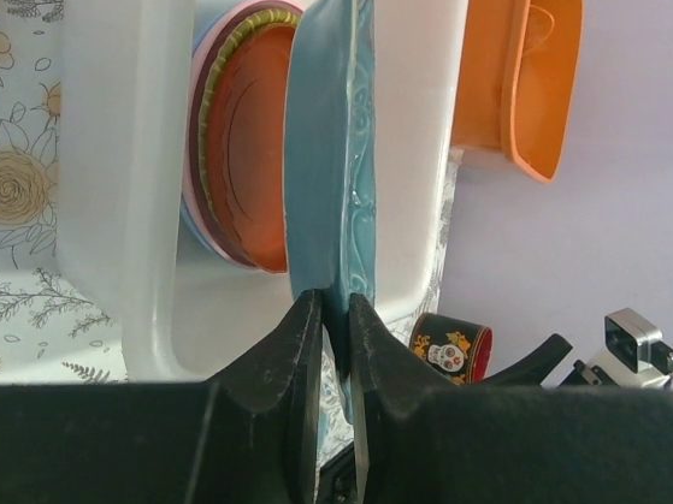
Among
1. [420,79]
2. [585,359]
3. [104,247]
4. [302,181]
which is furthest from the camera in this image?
[585,359]

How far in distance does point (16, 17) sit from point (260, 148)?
153 mm

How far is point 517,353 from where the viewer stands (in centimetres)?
86.1

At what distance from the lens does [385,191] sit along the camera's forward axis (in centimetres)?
45.0

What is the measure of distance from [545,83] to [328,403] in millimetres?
590

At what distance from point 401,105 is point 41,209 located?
0.301 m

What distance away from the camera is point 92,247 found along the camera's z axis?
0.246 m

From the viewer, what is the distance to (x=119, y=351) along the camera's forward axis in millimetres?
318

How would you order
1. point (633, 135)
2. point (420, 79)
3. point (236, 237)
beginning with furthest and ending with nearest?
1. point (633, 135)
2. point (420, 79)
3. point (236, 237)

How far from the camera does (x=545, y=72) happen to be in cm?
73.6

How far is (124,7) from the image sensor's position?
0.218 metres

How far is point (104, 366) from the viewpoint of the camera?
0.309m

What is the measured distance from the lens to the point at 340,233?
14.7cm

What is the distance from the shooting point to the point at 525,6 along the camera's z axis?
40.6 centimetres

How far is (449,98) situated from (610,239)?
51.6cm

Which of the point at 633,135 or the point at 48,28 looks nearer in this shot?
the point at 48,28

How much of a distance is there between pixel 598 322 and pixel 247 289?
682 mm

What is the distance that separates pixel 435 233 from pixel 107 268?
28.7 centimetres

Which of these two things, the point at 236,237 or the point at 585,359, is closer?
the point at 236,237

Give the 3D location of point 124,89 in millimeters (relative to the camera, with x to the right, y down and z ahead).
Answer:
(-99, -76, 219)

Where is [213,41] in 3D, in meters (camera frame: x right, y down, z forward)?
(-0.072, -0.123, 0.274)

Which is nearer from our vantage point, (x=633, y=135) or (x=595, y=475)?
(x=595, y=475)

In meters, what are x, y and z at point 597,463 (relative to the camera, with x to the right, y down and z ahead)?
(0.017, 0.014, 0.031)
